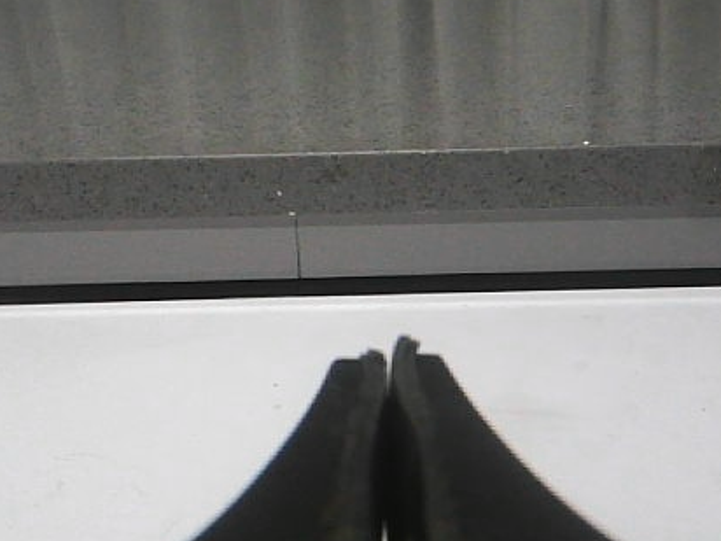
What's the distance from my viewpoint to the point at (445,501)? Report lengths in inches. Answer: Roughly 3 inches from the viewpoint.
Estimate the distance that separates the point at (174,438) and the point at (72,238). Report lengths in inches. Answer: Estimated: 7 inches.
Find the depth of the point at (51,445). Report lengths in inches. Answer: Roughly 17 inches from the viewpoint.
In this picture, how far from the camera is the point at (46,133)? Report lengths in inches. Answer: Roughly 22 inches from the viewpoint.
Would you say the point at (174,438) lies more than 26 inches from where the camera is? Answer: no
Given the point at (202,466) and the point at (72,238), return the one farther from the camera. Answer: The point at (72,238) is further away.
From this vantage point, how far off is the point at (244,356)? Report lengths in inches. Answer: About 19 inches from the camera.
